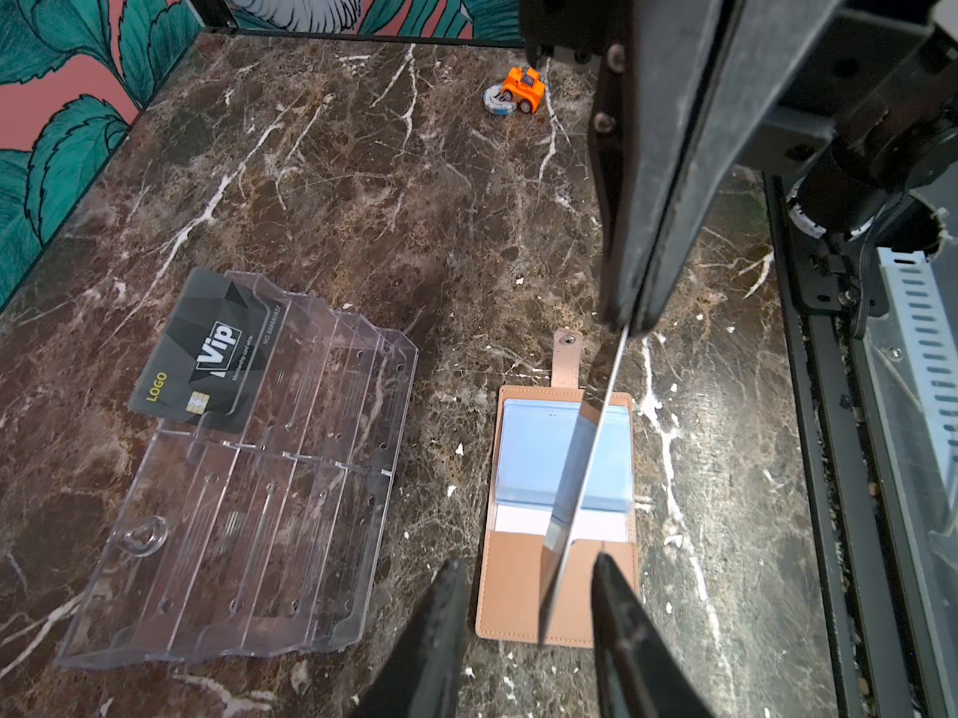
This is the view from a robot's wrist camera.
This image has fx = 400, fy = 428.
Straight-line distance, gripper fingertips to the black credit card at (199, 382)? 243 mm
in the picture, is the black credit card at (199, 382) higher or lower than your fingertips higher
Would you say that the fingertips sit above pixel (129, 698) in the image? yes
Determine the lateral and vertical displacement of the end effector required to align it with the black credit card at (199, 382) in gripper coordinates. 194 mm left; 37 mm down
